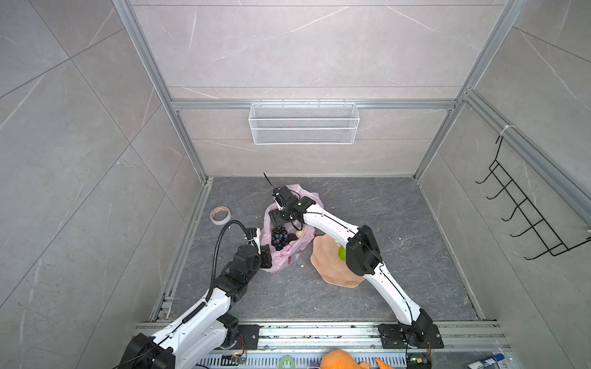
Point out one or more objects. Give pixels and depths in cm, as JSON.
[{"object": "white wire mesh basket", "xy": [272, 126], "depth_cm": 95.5}]
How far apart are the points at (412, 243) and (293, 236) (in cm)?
52.1
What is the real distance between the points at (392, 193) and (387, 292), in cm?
63.8
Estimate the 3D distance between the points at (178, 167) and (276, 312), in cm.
76.1
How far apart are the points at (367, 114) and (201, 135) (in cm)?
77.6
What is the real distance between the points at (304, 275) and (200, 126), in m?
0.798
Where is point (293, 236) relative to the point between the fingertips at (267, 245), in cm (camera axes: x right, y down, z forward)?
9.5, -1.7, 9.5
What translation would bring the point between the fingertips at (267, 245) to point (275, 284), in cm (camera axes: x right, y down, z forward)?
2.6, 15.3, 0.8
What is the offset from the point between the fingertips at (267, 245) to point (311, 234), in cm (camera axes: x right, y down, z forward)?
16.9, -3.8, 2.9
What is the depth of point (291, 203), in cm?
79.4
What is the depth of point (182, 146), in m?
1.066
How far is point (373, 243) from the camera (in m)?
0.651
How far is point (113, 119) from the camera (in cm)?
67.0
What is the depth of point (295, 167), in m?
1.215
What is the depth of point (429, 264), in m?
0.924
